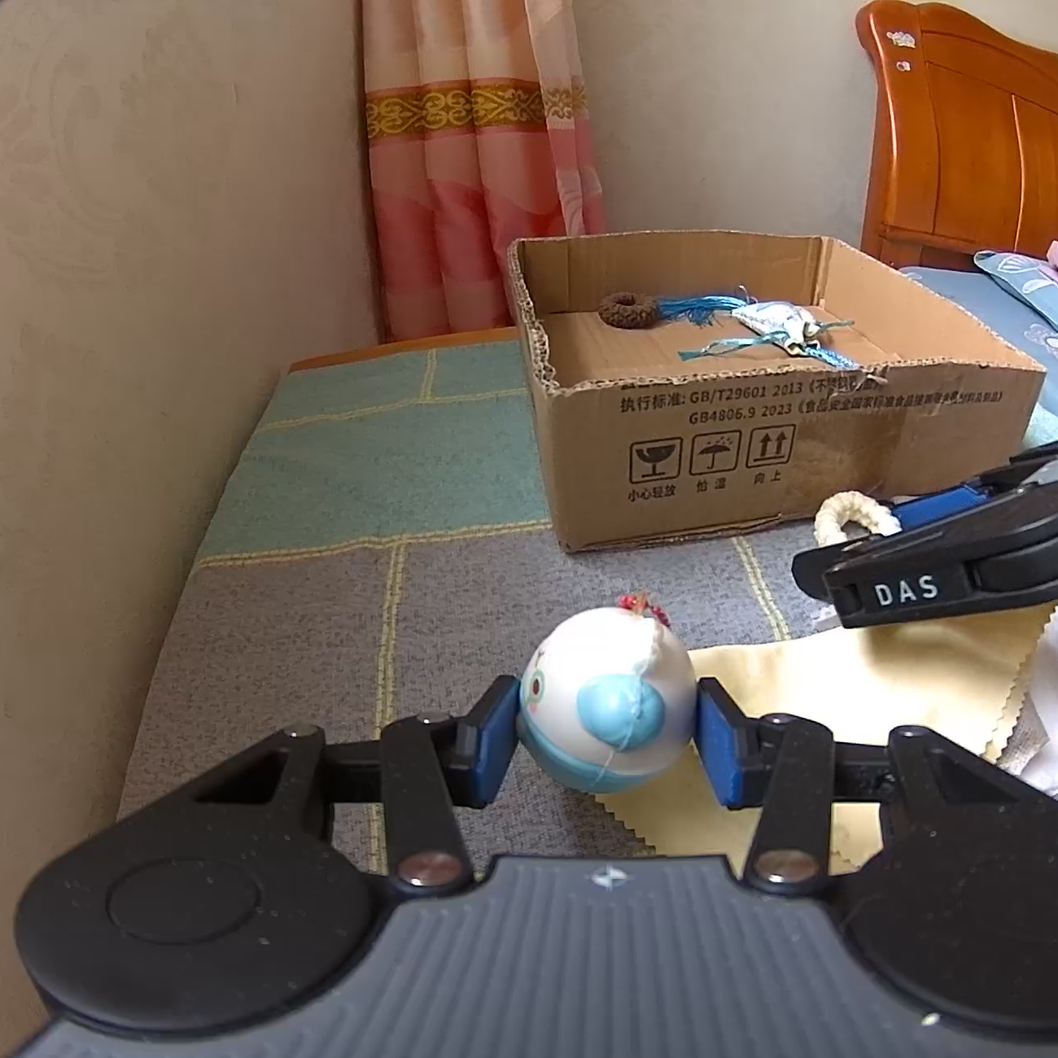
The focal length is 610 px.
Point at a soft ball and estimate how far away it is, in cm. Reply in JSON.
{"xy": [608, 688], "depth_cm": 12.2}
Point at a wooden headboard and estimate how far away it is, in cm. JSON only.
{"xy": [1002, 145], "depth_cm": 86.8}
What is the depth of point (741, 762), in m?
0.099
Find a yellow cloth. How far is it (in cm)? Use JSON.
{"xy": [951, 674], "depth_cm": 16.6}
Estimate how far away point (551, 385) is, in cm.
20.1
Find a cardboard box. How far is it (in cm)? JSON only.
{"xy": [653, 442], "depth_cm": 21.9}
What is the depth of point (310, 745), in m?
0.087
